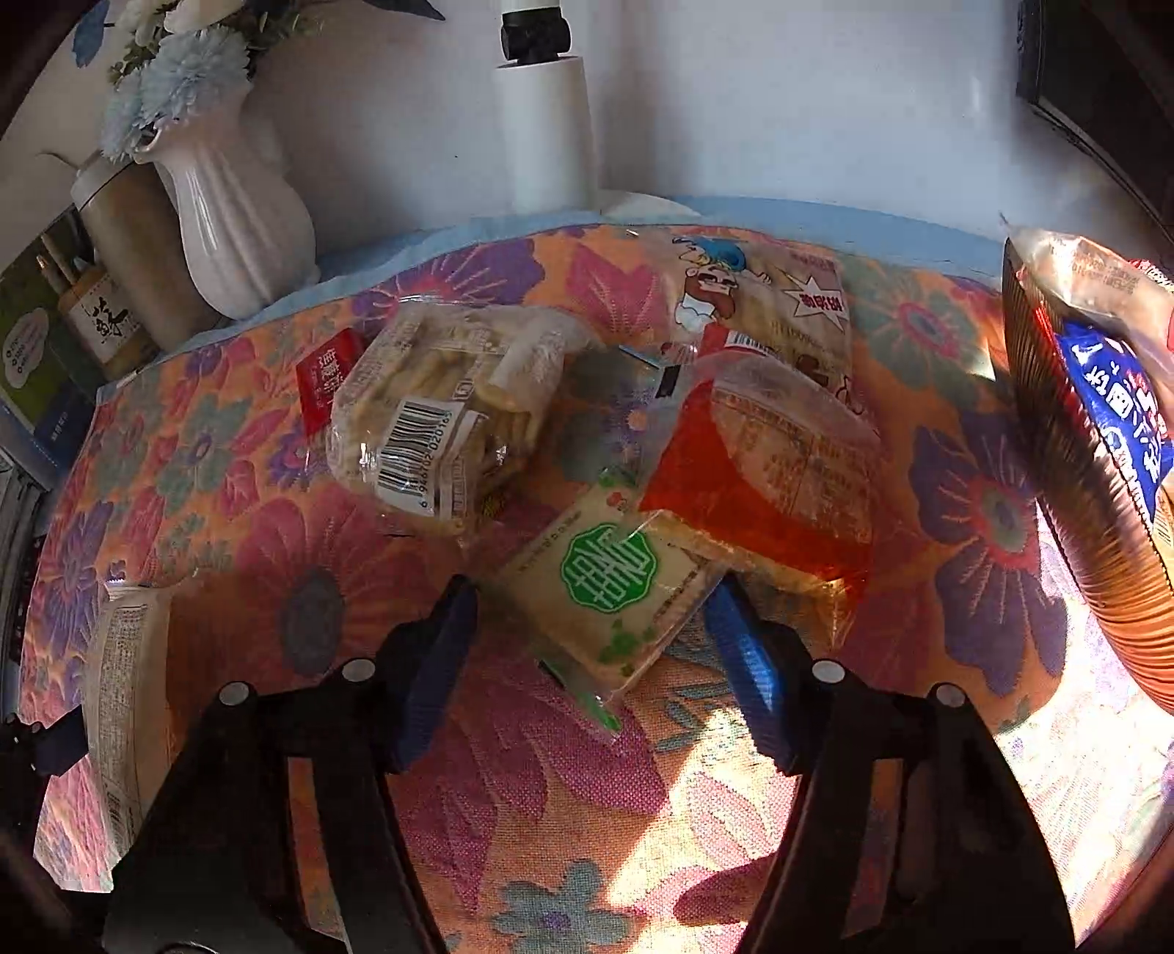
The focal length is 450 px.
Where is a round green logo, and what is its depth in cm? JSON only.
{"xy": [610, 580], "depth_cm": 10.9}
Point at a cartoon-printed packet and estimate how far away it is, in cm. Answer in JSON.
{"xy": [764, 301], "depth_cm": 13.2}
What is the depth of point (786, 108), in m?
0.221
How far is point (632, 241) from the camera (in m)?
0.185
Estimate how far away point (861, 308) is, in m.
0.182
